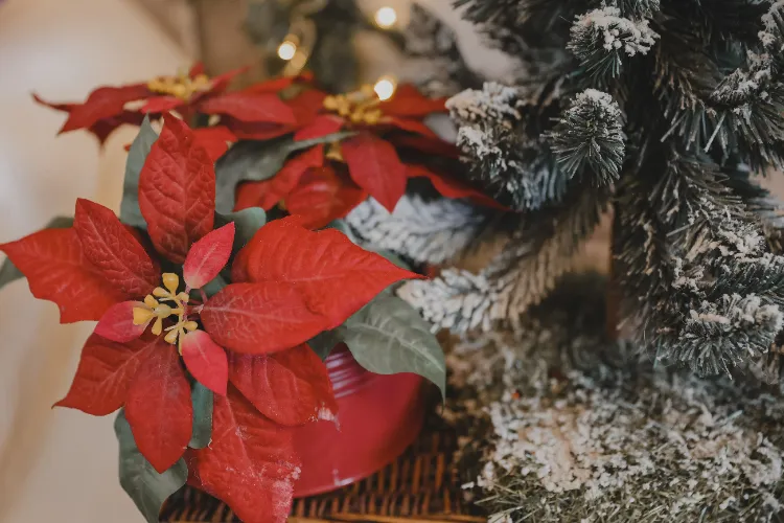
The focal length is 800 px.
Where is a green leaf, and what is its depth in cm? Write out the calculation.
Location: (257, 163)
Opposite edges: (215, 184), (353, 133)
Span in the image = sqrt((353 - 215)^2 + (184 - 133)^2) = 147 px
Real span ≈ 8.6 cm
Depth = focal length * real span / span in the image = 800 * 8.6 / 147 = 46.8 cm
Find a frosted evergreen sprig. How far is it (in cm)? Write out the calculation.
Location: (509, 270)
Opposite edges: (430, 320), (605, 205)
Span in the image = sqrt((605 - 430)^2 + (320 - 205)^2) = 209 px
Real span ≈ 12.4 cm
Depth = focal length * real span / span in the image = 800 * 12.4 / 209 = 47.5 cm
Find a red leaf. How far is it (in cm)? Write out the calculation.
Location: (318, 267)
Opposite edges: (245, 248), (416, 277)
Span in the image = sqrt((416 - 245)^2 + (277 - 248)^2) = 173 px
Real span ≈ 8.2 cm
Depth = focal length * real span / span in the image = 800 * 8.2 / 173 = 37.9 cm
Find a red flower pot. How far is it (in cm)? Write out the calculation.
Location: (358, 426)
Opposite edges: (298, 497), (404, 373)
Span in the image = sqrt((404 - 298)^2 + (497 - 373)^2) = 163 px
Real span ≈ 9.3 cm
Depth = focal length * real span / span in the image = 800 * 9.3 / 163 = 45.6 cm
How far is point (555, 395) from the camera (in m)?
0.499
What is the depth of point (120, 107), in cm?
48.0
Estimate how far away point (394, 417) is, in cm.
47.9
